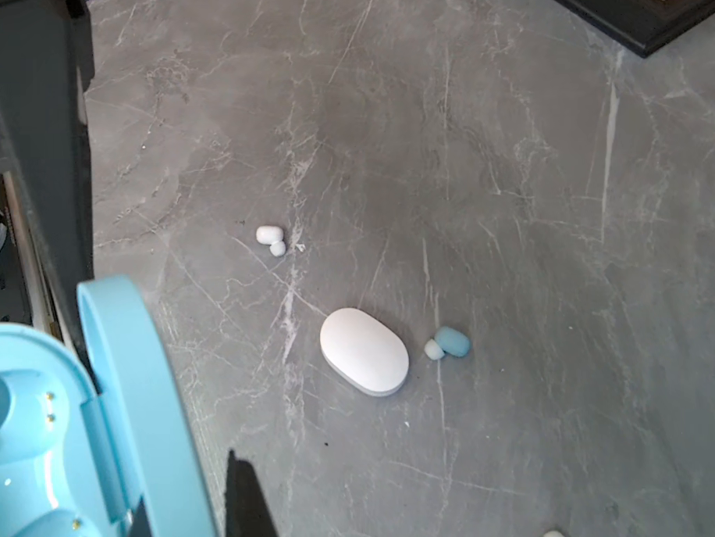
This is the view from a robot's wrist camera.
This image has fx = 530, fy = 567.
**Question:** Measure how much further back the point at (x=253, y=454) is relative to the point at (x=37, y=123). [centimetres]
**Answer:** 27.9

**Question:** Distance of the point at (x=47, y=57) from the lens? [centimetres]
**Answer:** 8.9

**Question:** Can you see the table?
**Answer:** yes

